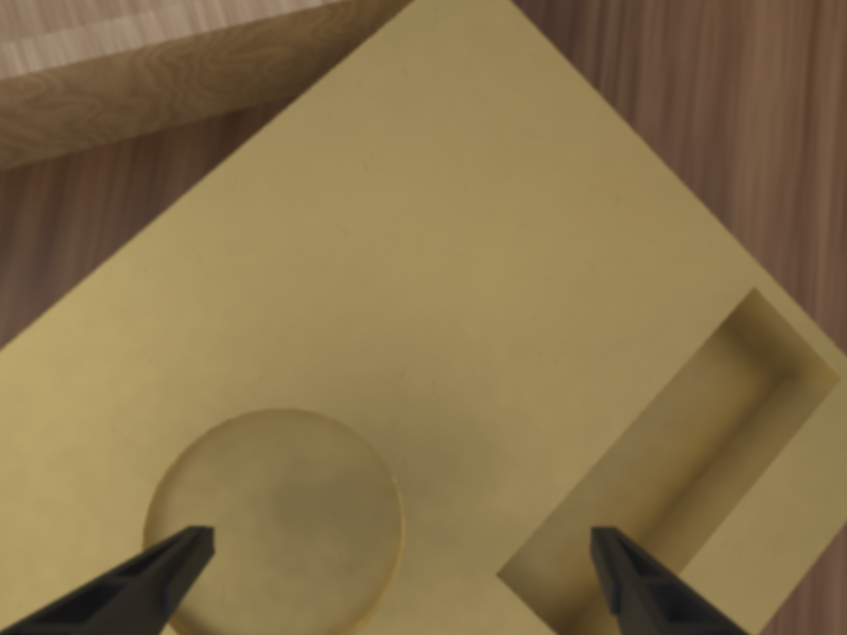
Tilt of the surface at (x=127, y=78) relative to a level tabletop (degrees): 90 degrees
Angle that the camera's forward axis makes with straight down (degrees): 8 degrees
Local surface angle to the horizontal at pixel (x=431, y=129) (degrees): 0 degrees
